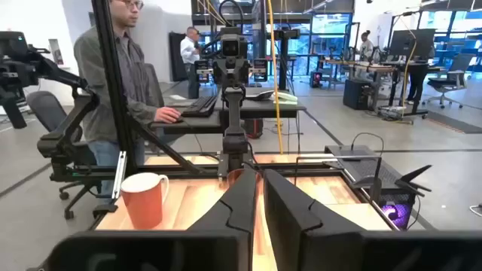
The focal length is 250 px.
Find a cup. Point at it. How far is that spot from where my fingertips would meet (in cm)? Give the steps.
Where the fingertips would meet: pixel (263, 179), depth ≈ 10.9 cm
Cup: pixel (141, 189), depth ≈ 57.8 cm
Forward = object depth - fingertip depth = 57.8 - 10.9 = 46.9 cm
Right of the fingertips ≈ -24.1 cm
Down from the fingertips ≈ 10.3 cm
Distance = sqrt(forward^2 + right^2 + down^2) = sqrt(46.9^2 + (-24.1)^2 + 10.3^2) = 53.7 cm
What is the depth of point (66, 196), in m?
2.16
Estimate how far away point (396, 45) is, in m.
4.12
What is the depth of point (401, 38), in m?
4.03
